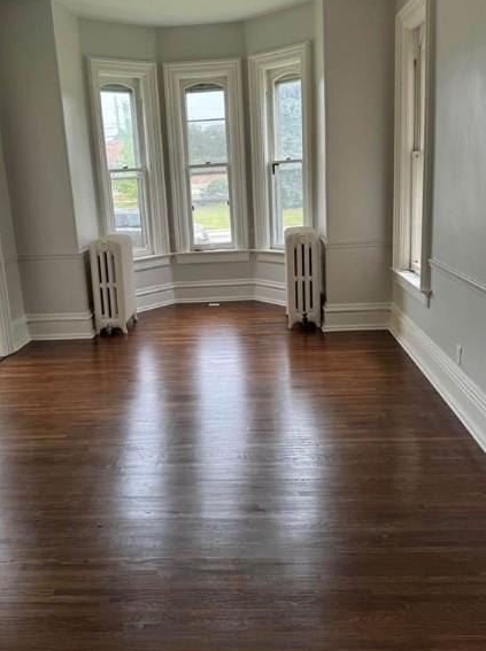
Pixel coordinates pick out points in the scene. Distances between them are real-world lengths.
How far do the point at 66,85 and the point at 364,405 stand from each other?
373 centimetres

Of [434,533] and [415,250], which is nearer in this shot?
[434,533]

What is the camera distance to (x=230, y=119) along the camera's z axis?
594 cm

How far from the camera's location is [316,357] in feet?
14.8

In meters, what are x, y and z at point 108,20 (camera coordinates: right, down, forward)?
(-1.31, -2.97, 5.32)

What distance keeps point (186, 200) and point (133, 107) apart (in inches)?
44.1

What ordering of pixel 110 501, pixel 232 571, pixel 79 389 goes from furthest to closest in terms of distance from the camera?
pixel 79 389 > pixel 110 501 > pixel 232 571

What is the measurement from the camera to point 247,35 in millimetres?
5719

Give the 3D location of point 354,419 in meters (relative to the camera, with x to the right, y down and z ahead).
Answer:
(0.65, 0.55, 3.40)

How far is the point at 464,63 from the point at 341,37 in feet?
6.07

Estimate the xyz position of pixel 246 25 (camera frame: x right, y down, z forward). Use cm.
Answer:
(4, -310, 571)

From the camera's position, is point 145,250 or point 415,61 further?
point 145,250

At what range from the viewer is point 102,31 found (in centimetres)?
539

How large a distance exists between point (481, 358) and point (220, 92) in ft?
13.9

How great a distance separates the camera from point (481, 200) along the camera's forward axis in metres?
2.90

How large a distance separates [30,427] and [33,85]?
3013 mm

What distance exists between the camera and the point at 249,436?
10.6 feet

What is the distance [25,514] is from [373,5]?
448cm

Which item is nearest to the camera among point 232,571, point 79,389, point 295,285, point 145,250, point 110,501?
point 232,571

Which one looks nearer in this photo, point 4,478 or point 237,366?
point 4,478

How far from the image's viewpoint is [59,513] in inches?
100

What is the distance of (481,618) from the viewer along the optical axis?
1912 mm

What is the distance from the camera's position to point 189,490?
2706 millimetres
